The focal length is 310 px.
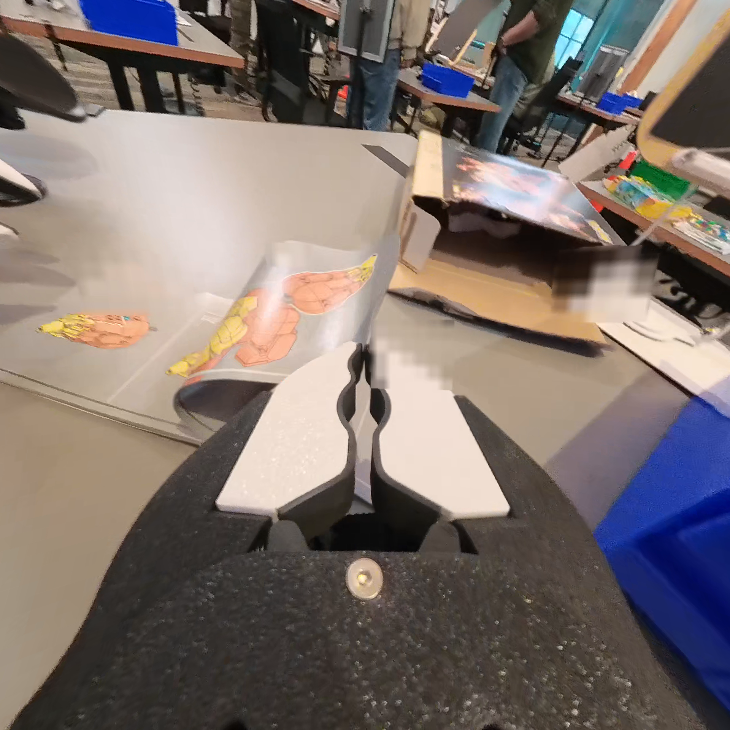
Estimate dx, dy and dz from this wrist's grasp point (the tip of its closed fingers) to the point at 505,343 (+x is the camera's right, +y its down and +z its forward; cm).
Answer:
(14.8, -1.4, 17.8)

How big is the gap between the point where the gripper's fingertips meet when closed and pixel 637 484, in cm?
23.8

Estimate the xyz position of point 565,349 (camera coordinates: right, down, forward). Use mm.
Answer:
(222, -17, 338)

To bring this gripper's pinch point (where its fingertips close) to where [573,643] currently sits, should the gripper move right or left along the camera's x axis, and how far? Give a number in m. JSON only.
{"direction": "right", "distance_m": 0.030}

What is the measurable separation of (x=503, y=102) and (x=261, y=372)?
330.7 cm

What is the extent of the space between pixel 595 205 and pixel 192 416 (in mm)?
1832

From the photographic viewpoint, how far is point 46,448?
6.76 inches

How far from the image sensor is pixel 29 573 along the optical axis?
139 millimetres

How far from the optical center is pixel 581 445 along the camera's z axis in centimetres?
25.7

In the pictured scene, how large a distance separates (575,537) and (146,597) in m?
0.078

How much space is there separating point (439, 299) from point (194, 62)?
173.9 cm

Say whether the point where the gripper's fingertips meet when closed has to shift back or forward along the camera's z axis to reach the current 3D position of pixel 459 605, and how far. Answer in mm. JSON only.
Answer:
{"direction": "back", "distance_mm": 97}

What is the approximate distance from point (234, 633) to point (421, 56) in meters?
3.191

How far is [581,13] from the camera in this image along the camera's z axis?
4.451 meters

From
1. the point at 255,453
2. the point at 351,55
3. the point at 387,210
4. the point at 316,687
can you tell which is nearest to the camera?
the point at 316,687

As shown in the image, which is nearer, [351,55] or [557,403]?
[557,403]

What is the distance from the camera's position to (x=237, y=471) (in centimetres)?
7.1

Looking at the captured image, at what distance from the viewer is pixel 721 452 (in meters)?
0.166

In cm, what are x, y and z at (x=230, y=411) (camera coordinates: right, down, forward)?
(-6.9, 2.4, 15.7)

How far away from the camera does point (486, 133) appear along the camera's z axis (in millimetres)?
2642

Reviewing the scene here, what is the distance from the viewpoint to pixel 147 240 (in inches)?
11.83

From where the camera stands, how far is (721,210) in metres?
1.801

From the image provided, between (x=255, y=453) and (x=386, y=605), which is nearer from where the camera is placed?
(x=386, y=605)

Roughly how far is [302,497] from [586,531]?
58mm

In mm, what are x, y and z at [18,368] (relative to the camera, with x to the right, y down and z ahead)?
(-220, 2, 194)

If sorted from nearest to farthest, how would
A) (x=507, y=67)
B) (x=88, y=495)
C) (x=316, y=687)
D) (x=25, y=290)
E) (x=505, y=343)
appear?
(x=316, y=687) < (x=88, y=495) < (x=25, y=290) < (x=505, y=343) < (x=507, y=67)
